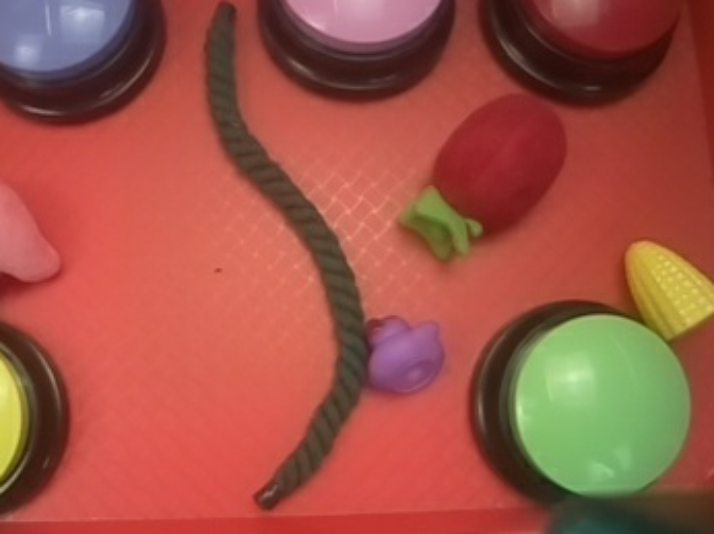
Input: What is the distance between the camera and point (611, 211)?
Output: 32 cm
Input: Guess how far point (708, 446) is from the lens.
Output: 31 cm
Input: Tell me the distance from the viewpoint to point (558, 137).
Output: 28 cm
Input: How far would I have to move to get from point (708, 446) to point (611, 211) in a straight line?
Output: 11 cm
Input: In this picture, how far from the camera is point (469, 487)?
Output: 29 cm
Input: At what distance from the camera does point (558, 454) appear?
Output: 26 cm
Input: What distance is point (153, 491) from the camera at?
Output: 28 cm
